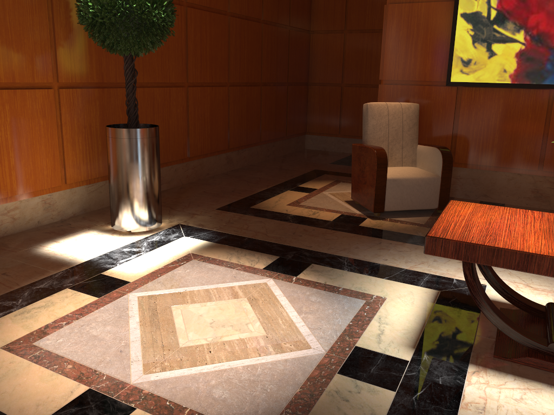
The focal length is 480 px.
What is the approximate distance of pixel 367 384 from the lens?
190cm

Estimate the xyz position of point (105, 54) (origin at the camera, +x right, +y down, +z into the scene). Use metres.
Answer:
(-1.44, -1.12, 4.03)

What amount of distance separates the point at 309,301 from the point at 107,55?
278cm

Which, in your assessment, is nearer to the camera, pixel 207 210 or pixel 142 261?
pixel 142 261

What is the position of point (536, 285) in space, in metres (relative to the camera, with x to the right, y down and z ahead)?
(1.55, 0.58, 2.87)

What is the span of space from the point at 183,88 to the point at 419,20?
248cm

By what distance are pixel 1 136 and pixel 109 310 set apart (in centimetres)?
169

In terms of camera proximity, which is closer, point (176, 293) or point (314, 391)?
point (314, 391)

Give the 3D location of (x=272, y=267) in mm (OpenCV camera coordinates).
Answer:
(-26, 503, 3031)

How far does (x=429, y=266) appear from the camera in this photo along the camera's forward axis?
3.12 meters

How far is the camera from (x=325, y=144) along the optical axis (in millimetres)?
7884

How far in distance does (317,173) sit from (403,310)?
3634mm

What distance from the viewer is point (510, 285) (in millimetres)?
2855

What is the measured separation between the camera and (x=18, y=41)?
3.34 m

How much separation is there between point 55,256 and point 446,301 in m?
2.42

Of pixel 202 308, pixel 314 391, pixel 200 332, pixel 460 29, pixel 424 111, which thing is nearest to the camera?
pixel 314 391

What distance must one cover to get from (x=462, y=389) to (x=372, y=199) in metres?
2.39

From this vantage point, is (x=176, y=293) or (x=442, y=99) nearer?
(x=176, y=293)

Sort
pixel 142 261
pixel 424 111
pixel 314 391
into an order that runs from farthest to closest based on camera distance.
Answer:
pixel 424 111, pixel 142 261, pixel 314 391

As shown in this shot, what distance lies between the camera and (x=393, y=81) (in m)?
5.01

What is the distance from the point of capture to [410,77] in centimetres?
491

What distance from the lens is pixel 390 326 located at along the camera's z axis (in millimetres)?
2346

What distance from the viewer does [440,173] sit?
425 cm
